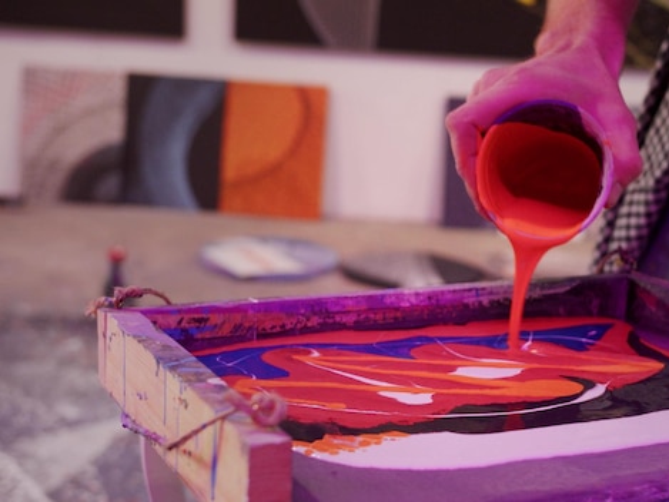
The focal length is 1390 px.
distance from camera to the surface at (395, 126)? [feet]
10.2 feet.
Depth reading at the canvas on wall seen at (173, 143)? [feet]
9.9 feet.
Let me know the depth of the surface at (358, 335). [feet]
4.4 feet.
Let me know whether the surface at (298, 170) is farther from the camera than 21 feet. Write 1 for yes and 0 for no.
0
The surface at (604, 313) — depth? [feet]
4.7 feet.
